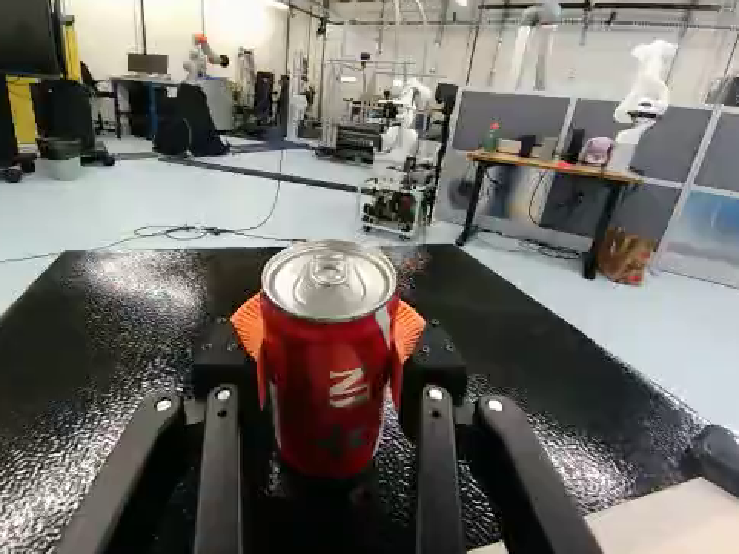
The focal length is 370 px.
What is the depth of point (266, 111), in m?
7.54
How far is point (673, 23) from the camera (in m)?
5.96
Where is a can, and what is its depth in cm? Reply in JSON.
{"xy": [323, 376], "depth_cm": 15.5}
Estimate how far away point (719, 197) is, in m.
2.50
